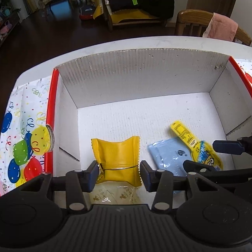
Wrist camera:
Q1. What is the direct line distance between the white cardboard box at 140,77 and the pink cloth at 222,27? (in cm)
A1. That's roughly 67.5 cm.

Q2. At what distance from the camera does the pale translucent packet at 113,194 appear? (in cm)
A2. 16.5 cm from the camera.

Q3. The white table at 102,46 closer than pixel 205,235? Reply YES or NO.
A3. NO.

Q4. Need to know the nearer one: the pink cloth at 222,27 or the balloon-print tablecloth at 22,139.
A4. That's the balloon-print tablecloth.

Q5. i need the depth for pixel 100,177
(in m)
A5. Pixel 100,177 sits about 0.144 m away.

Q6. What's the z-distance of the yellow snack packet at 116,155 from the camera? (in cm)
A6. Close to 14.8 cm.

